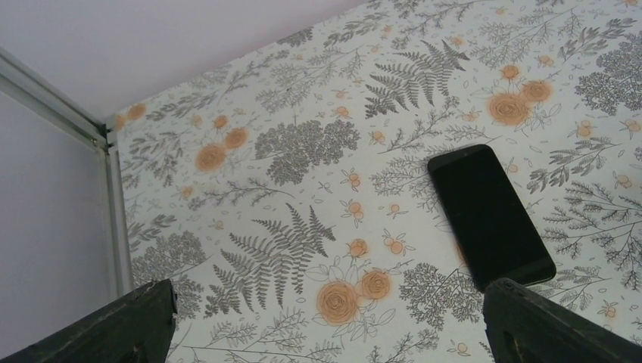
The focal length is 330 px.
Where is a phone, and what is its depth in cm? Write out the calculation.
Pixel: (504, 252)
Endpoints: (454, 234), (522, 205)
Size in pixels = √((522 - 454)² + (234 - 205)²) = 74 px
True size ≈ 7.3 cm
Distance = focal length · true size / size in pixels = 330 · 7.3 / 74 = 32.6 cm
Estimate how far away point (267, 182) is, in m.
0.39
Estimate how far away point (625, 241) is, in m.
0.30
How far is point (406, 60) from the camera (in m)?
0.43
